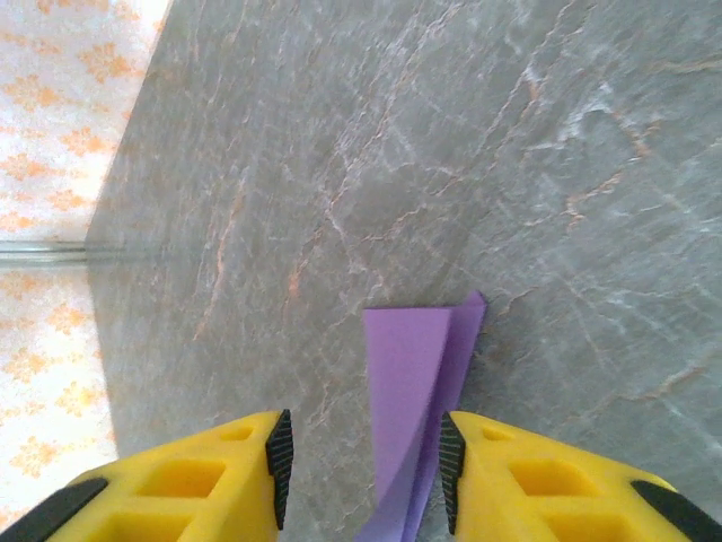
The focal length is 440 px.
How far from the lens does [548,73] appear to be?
17.5cm

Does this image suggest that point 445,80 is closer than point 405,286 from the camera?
Yes

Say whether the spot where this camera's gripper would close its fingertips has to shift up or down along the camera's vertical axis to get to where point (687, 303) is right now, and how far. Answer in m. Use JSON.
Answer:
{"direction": "up", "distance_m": 0.023}

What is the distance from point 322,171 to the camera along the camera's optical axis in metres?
0.280

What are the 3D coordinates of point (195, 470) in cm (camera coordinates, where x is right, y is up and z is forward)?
(-2.8, -3.3, 7.2)

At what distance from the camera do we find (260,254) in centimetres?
33.9

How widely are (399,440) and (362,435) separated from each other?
0.031 metres

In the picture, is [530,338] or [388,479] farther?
[388,479]

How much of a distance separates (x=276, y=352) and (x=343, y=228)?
11.8 cm

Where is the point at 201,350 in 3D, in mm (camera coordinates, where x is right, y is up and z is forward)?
(-159, -80, 425)

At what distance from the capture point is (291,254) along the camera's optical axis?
30.9cm

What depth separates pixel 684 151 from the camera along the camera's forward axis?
0.144 metres

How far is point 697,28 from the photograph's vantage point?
141 millimetres

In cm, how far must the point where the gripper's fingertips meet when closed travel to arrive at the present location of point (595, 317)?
11.4

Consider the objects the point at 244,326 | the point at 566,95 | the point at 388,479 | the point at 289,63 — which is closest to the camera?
the point at 566,95

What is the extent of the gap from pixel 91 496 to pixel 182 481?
0.047ft

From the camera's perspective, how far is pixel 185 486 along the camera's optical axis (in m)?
0.073

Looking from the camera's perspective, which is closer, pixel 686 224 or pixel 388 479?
pixel 686 224

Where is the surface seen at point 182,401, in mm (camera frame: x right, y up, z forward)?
(-194, -142, 463)

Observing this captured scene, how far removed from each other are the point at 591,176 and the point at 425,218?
0.080 meters

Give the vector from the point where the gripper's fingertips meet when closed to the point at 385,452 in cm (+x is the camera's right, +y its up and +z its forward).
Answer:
(1.1, -7.0, 15.8)

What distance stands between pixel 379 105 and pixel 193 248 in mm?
264

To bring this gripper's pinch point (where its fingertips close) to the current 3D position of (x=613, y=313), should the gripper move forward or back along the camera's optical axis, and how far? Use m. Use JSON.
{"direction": "forward", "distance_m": 0.068}

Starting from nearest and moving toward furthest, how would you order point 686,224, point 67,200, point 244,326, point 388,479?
1. point 686,224
2. point 388,479
3. point 244,326
4. point 67,200

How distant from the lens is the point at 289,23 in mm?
300

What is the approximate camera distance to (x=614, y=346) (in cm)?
16.2

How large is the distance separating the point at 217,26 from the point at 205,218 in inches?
6.52
